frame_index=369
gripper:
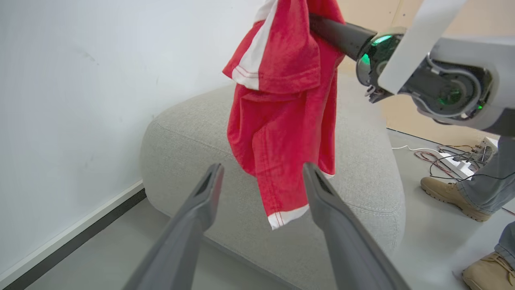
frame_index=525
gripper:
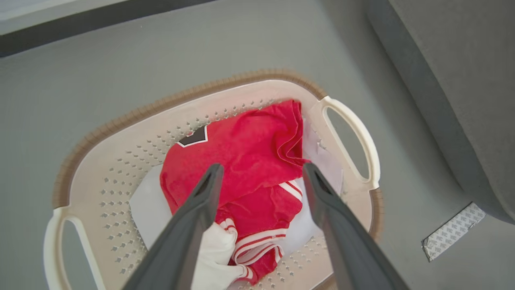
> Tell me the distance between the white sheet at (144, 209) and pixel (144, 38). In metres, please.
0.326
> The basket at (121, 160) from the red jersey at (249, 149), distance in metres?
0.150
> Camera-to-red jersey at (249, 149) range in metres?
0.250
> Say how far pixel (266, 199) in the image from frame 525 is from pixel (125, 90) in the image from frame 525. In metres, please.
0.312
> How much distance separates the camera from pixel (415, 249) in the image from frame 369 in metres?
0.627
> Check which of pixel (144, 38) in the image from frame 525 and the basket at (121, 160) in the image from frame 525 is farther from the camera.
pixel (144, 38) in the image from frame 525
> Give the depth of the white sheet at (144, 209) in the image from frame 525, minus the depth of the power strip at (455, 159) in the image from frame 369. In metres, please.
-0.909
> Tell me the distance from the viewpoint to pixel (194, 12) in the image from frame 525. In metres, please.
0.393
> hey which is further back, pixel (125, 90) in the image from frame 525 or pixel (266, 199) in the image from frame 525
pixel (125, 90) in the image from frame 525
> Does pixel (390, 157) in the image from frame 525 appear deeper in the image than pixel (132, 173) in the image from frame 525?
yes
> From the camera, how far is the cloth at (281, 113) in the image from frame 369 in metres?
0.220
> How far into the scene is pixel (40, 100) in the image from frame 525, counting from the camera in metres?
0.313
